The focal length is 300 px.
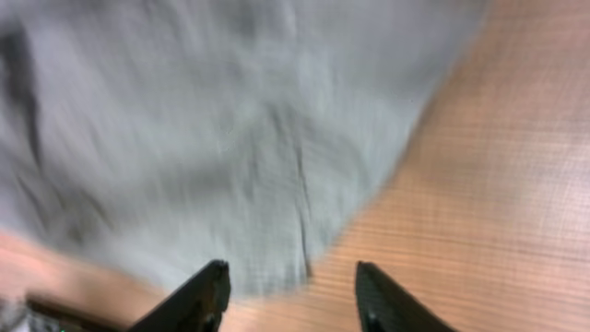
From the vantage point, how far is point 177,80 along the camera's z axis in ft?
0.542

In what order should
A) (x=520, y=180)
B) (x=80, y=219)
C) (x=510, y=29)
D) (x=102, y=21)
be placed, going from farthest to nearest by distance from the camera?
(x=80, y=219), (x=102, y=21), (x=520, y=180), (x=510, y=29)

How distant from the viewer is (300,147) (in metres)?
0.160

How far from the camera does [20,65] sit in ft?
0.668

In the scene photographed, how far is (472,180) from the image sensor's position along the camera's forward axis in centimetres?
13.7

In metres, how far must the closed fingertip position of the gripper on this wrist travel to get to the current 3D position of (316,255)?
0.108

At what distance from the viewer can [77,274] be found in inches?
14.42

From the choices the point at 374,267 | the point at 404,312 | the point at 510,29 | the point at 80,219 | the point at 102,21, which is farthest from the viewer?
the point at 80,219

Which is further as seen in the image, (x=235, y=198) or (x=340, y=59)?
(x=235, y=198)

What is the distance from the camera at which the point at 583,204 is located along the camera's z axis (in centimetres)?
12.5

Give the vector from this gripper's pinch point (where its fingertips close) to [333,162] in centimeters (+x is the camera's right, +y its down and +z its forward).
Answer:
(2.2, -3.6, 6.3)

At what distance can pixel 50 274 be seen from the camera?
401mm

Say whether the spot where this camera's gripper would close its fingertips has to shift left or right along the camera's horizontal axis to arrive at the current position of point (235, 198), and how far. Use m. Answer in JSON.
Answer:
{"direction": "left", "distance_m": 0.037}

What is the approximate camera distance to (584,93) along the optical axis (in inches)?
4.20

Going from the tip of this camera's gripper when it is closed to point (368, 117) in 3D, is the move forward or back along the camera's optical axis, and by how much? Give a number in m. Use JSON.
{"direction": "forward", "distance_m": 0.044}

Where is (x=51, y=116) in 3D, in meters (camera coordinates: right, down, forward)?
(-0.180, -0.036, 0.221)

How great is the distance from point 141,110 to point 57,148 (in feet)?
0.363

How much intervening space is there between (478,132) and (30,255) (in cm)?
51.3

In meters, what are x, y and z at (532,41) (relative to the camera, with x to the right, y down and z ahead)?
(0.085, -0.043, 0.105)

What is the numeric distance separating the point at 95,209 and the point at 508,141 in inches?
12.17

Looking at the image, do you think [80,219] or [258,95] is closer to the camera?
[258,95]

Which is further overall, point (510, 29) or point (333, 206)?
point (333, 206)

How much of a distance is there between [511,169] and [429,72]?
56 mm

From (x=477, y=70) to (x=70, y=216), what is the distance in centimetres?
35.1

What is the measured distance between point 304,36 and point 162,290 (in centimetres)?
29.1

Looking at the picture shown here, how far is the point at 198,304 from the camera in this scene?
2.65 inches

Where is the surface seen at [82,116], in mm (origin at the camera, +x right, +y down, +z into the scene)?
(-148, -34, 209)
